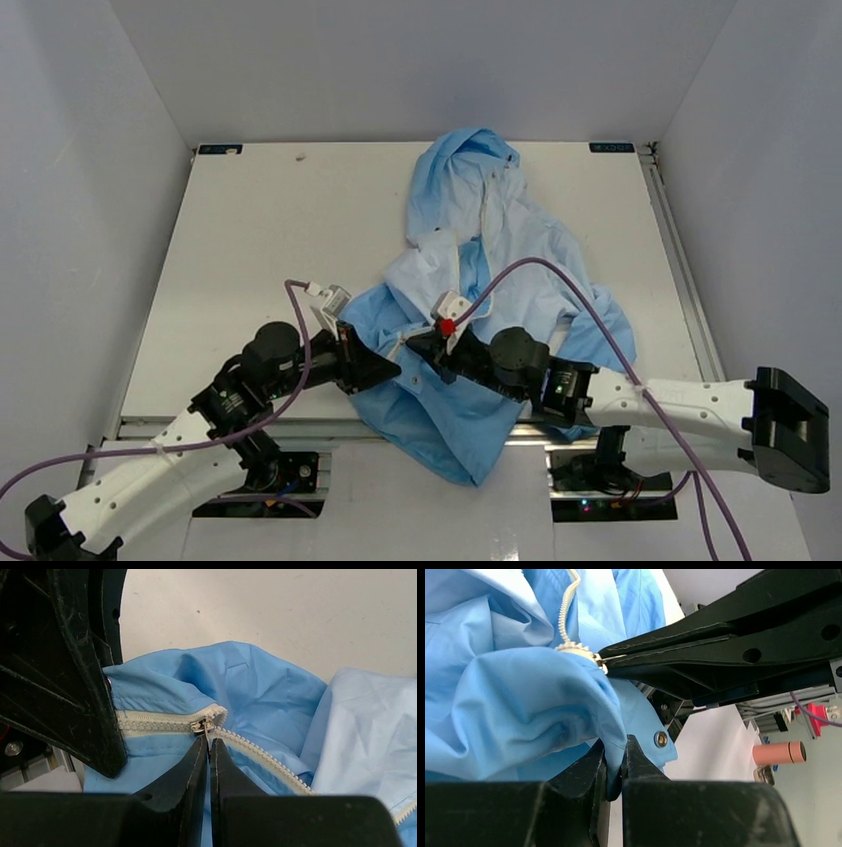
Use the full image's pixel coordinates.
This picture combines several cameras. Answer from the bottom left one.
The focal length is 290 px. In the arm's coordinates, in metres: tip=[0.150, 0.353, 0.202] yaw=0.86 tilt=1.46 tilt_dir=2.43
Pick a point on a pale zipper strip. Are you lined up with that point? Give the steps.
Pale zipper strip: at (153, 720)
Going straight down, the gripper lands at: (214, 823)
Offset right in the image ~ -0.030 m
Offset up in the image ~ 0.011 m
Image right, in the arm's axes = (cos(yaw), sin(yaw)) = (cos(0.86), sin(0.86)) = (0.652, 0.758)
Image up, in the arm's axes = (-sin(yaw), cos(yaw)) = (-0.758, 0.652)
Move = offset right * image right + offset up * image up = -0.030 * (0.652, 0.758) + 0.011 * (-0.758, 0.652) = (-0.028, -0.016) m
Goal = tip + move = (0.150, 0.353) + (-0.028, -0.016) = (0.122, 0.337) m
Distance to move = sqrt((-0.028)**2 + (-0.016)**2) = 0.032 m
Lined up (within 0.02 m)? 0.032 >= 0.02, so no
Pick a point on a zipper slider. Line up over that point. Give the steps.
Zipper slider: at (202, 725)
Going straight down, the gripper lands at: (214, 823)
Offset right in the image ~ -0.005 m
Offset up in the image ~ 0.012 m
Image right, in the arm's axes = (cos(yaw), sin(yaw)) = (cos(0.86), sin(0.86)) = (0.652, 0.758)
Image up, in the arm's axes = (-sin(yaw), cos(yaw)) = (-0.758, 0.652)
Move = offset right * image right + offset up * image up = -0.005 * (0.652, 0.758) + 0.012 * (-0.758, 0.652) = (-0.012, 0.004) m
Goal = tip + move = (0.150, 0.353) + (-0.012, 0.004) = (0.138, 0.357) m
Distance to move = sqrt((-0.012)**2 + 0.004**2) = 0.013 m
Lined up before moving (within 0.02 m)? 0.013 < 0.02, so yes
